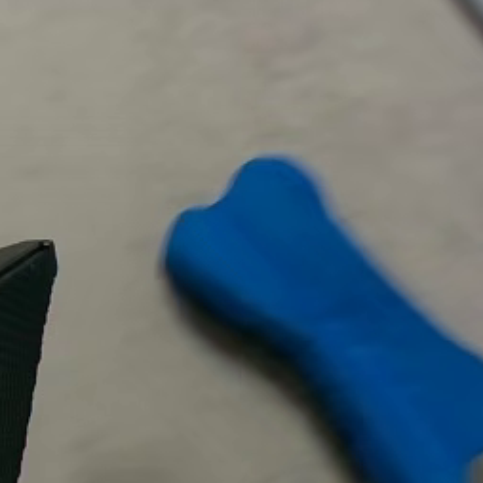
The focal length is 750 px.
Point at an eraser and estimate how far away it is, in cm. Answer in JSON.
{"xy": [341, 366], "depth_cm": 15.0}
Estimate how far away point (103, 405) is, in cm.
14.7
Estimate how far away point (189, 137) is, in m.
0.185
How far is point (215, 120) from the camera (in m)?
0.189
